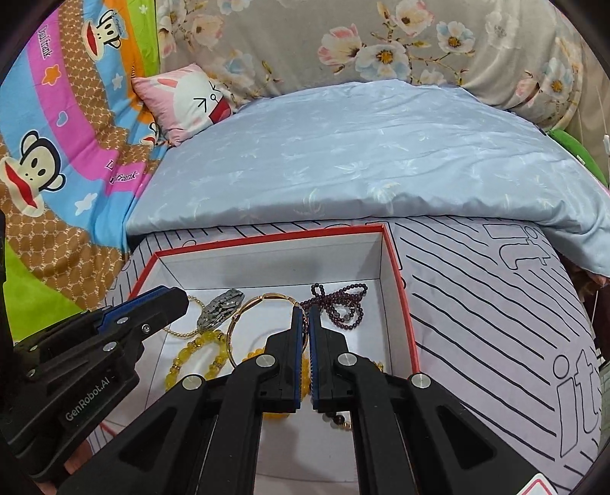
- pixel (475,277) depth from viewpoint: 19.1 cm
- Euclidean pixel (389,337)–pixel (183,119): 89.2 cm
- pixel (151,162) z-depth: 52.0 cm
